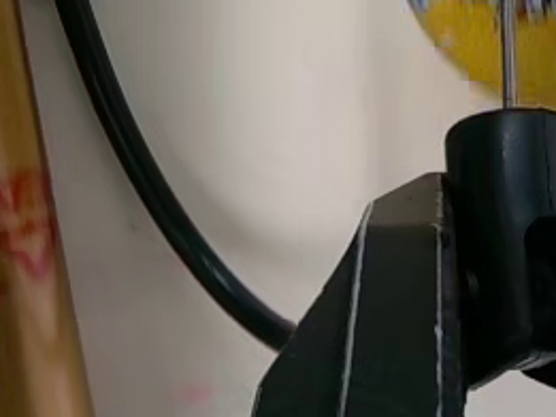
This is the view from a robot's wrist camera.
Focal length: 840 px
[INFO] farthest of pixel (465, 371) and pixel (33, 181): pixel (33, 181)
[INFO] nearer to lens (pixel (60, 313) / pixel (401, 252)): pixel (401, 252)
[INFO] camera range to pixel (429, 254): 7.9 cm
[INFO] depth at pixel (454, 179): 9.8 cm
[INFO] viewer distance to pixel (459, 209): 9.6 cm
